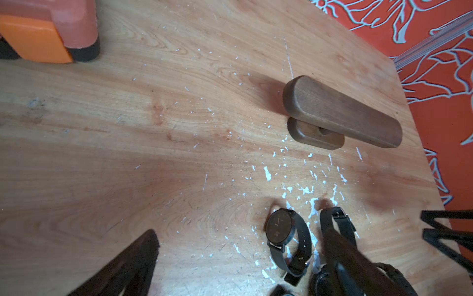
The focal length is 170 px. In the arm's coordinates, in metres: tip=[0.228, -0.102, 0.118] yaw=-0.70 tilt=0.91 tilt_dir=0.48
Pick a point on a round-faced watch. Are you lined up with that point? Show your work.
Round-faced watch: at (280, 228)
Going straight down, the gripper lands at: (197, 223)
Error right in the picture ≈ 0.095 m
Error up in the picture ≈ -0.007 m
Picture right, in the arm's axes = (cos(yaw), sin(yaw)) = (cos(-0.70), sin(-0.70)) = (0.765, -0.644)
Picture up, in the arm's axes = (-sin(yaw), cos(yaw)) = (0.644, 0.765)
Move = error right · picture right + error up · picture up = 0.095 · (0.765, -0.644) + (-0.007) · (0.644, 0.765) = (0.068, -0.067) m
Target = tip + move = (0.228, -0.102) + (0.068, -0.067) = (0.296, -0.169) m
Length of the move = √(0.068² + (-0.067)²) = 0.095 m
Lined up (within 0.02 m)? 0.095 ≥ 0.02, so no
